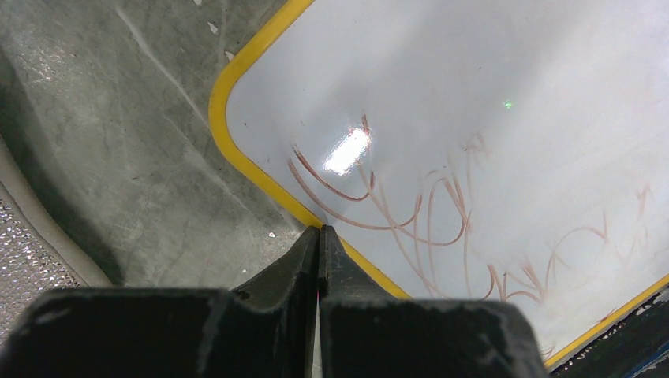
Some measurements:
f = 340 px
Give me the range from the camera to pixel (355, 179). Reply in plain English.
Estimated at 0.15 m.
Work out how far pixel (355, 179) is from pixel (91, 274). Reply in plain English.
Close to 0.11 m.
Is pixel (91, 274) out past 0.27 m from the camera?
no
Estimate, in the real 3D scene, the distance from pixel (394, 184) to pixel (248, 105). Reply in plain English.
It comes to 0.07 m.
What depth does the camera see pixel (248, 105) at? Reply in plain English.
Around 0.13 m.
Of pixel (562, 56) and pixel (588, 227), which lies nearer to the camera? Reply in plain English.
Pixel (562, 56), it seems.
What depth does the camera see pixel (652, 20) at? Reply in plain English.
Its depth is about 0.15 m.
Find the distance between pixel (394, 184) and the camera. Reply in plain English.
Depth: 0.15 m.
